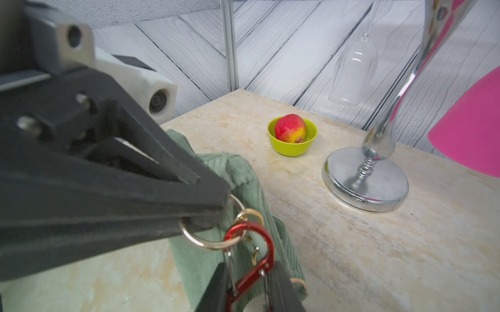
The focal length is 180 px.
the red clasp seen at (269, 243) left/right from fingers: right: 0.4 inches
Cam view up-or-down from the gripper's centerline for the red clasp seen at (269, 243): up
